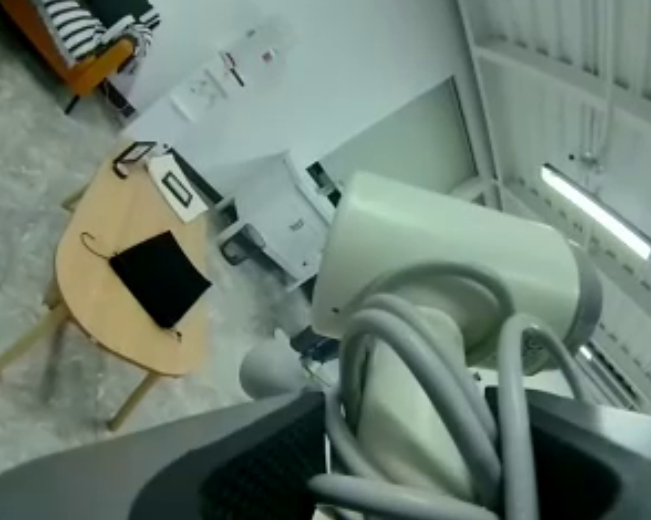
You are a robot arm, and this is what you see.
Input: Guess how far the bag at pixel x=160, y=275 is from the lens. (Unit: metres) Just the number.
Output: 0.982
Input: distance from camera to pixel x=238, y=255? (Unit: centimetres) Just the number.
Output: 251.4
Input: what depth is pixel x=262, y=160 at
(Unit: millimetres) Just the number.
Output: 2753
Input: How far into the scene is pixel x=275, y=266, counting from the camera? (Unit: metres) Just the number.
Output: 3.350
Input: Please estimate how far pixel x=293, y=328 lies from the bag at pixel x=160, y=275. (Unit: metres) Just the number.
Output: 1.931
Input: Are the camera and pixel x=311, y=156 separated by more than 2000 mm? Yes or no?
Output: yes
